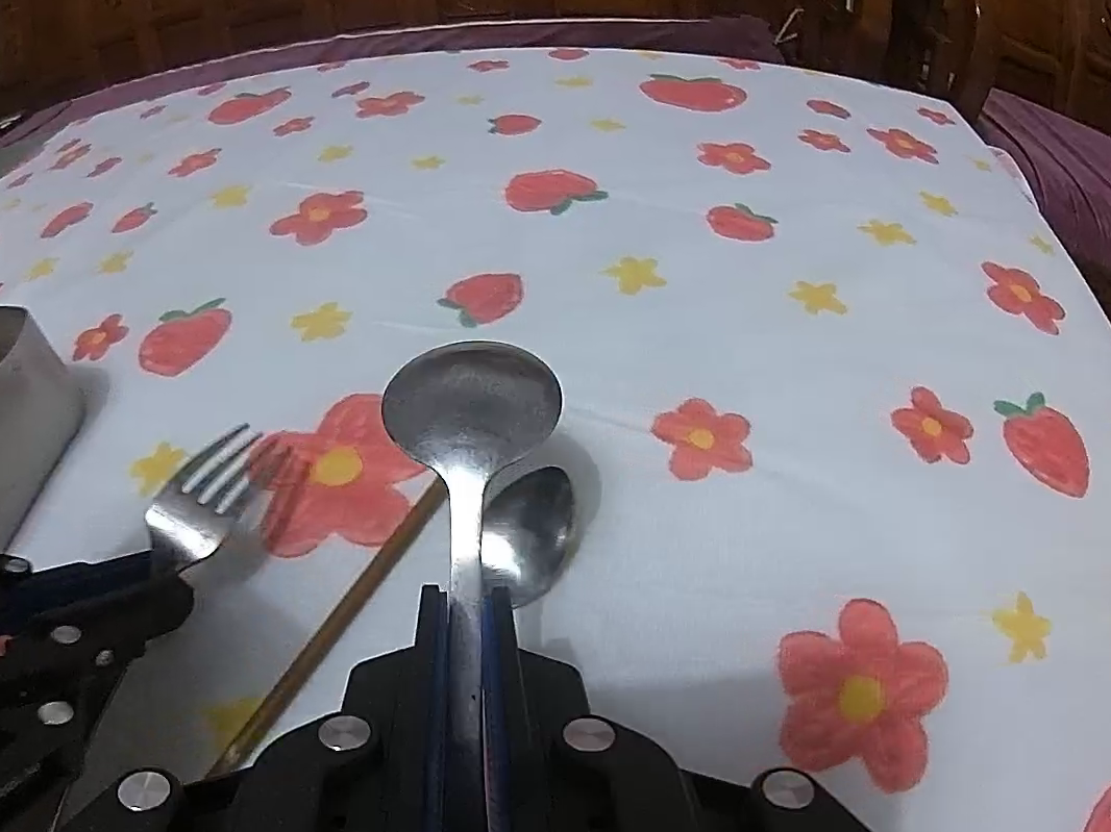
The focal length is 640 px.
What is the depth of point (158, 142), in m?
0.494
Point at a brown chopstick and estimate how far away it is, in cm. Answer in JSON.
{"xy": [342, 614], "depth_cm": 18.2}
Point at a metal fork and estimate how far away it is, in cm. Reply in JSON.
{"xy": [197, 506], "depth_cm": 18.7}
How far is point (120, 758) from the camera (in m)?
0.158
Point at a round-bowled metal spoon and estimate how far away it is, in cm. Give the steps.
Location: (527, 539)
Edge pixels: (528, 473), (528, 603)
Size in pixels = 603 - 473 = 130 px
Actual size ≈ 3.6 cm
Depth = focal length * actual size / size in pixels = 640 * 3.6 / 130 = 17.7 cm
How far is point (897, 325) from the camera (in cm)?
22.5
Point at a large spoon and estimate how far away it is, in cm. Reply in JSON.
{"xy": [464, 408], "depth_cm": 15.1}
